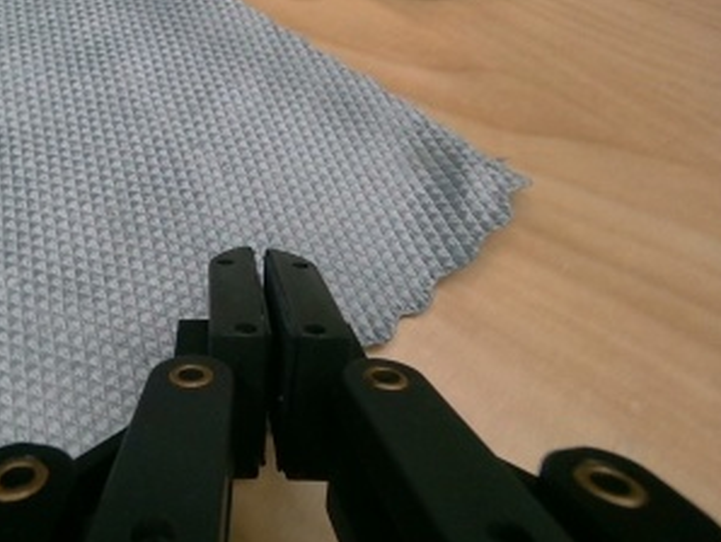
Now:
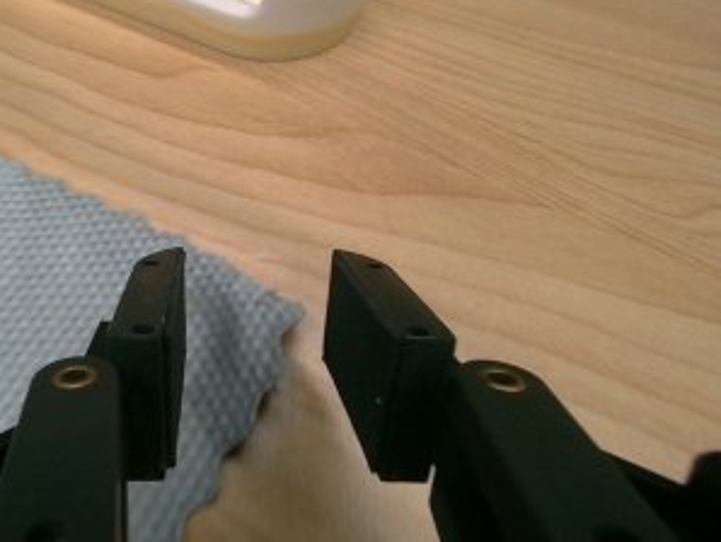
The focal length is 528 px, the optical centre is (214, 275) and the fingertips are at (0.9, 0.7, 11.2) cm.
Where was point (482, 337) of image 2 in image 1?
[620, 277]
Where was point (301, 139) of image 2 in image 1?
[439, 72]
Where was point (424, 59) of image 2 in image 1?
[567, 13]
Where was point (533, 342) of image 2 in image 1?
[670, 287]
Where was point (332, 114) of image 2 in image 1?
[472, 54]
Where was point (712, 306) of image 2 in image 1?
out of view
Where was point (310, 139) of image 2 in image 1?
[449, 73]
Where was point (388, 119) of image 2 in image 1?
[528, 65]
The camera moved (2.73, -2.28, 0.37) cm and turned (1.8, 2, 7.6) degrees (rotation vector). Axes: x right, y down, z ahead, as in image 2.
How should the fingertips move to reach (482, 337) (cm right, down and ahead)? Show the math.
Match in image 1: (620, 277)
Lens distortion: small
Corrected for the turn = (620, 277) rotated by (-1.8, -2, -7.6) degrees = (589, 242)
Disparity in x = 589 - 482 = 107 px
Pixels from centre = 589 - 214 = 375 px
Depth = (focal length * move right - pixels from centre * move ahead) / disparity = (528 * 2.73 - 375 * 0.37) / 107 = (1441.44 - 138.75) / 107 = 1302.69 / 107 = 12.2 cm
Right of the camera = (x - centre x) * depth / focal length = (482 - 214) * 12.2 / 528 = 6.2 cm
Down from the camera = (y - centre y) * depth / focal length = (337 - 275) * 12.2 / 528 = 1.4 cm
Offset = (right, down, depth) - fingertips = (6.2, 1.4, 12.2) - (0.9, 0.7, 11.2) = (5.3, 0.7, 1.0) cm
Between the fingers? no
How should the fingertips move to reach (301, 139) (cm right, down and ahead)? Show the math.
Match in image 1: (439, 72)
Lens distortion: small
Corrected for the turn = (439, 72) rotated by (-1.8, -2, -7.6) degrees = (388, 67)
Disparity in x = 388 - 301 = 87 px
Pixels from centre = 388 - 214 = 174 px
Depth = (focal length * move right - pixels from centre * move ahead) / disparity = (528 * 2.73 - 174 * 0.37) / 87 = (1441.44 - 64.38) / 87 = 1377.06 / 87 = 15.8 cm
Right of the camera = (x - centre x) * depth / focal length = (301 - 214) * 15.8 / 528 = 2.6 cm
Down from the camera = (y - centre y) * depth / focal length = (139 - 275) * 15.8 / 528 = -4.1 cm
Offset = (right, down, depth) - fingertips = (2.6, -4.1, 15.8) - (0.9, 0.7, 11.2) = (1.7, -4.8, 4.6) cm
Between the fingers? no
